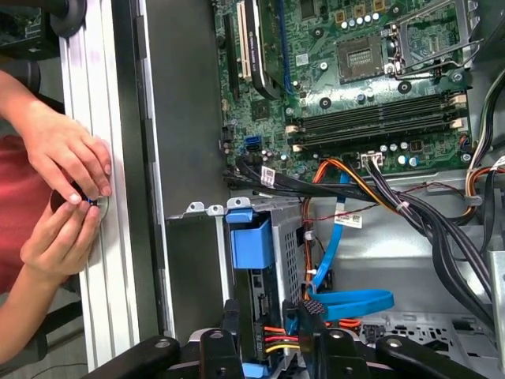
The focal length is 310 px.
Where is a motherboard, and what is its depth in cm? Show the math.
Position in the image: (351, 80)
Edge pixels: (222, 92), (466, 82)
Span in the image = sqrt((466 - 222)^2 + (92 - 82)^2) = 244 px
True span ≈ 24.6 cm
Distance from the camera = focal length * true span / span in the image = 310 * 24.6 / 244 = 31.3 cm
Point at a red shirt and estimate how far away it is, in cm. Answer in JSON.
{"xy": [25, 193], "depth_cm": 62.3}
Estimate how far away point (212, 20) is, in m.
0.374
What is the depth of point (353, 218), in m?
0.277
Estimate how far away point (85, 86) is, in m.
0.489
